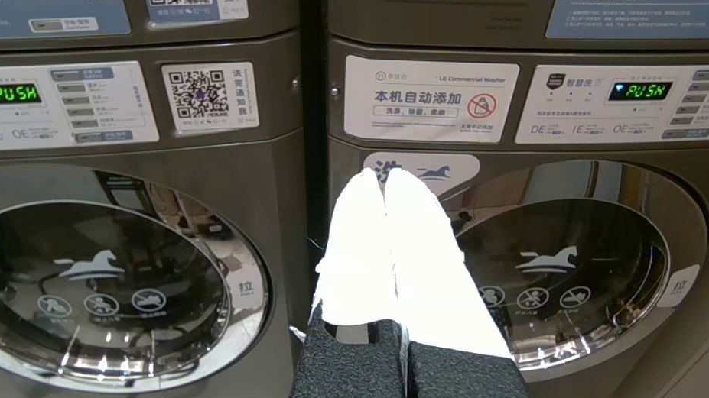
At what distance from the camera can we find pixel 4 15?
479 mm

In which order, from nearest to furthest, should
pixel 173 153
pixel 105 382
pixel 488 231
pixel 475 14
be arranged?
pixel 475 14
pixel 173 153
pixel 488 231
pixel 105 382

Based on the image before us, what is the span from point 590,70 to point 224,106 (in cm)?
42.4

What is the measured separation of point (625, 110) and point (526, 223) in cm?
20.9

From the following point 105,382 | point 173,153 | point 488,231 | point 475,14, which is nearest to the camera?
point 475,14

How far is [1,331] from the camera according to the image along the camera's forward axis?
80.9 cm

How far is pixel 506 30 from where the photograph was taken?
1.735ft

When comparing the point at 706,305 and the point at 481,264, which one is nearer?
the point at 481,264

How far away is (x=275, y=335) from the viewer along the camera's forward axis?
92.6cm

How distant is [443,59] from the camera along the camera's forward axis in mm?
552

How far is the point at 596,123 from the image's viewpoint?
2.014 ft

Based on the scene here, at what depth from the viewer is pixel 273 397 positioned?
1.077 metres

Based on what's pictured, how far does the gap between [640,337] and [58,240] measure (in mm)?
1020

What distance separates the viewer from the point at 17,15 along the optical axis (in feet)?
1.578

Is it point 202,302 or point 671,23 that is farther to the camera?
point 202,302

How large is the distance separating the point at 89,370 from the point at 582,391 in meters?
1.030

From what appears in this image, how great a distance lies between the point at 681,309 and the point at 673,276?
0.750ft

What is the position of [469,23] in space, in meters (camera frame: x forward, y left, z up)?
(0.523, -0.118, 0.183)

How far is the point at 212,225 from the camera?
720mm

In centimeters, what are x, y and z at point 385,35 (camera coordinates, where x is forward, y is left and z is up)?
(53.3, -3.2, 17.4)

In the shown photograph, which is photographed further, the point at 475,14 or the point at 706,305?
the point at 706,305

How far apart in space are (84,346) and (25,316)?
116 mm

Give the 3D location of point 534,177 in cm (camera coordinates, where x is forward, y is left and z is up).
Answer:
(67.2, -24.0, 2.8)
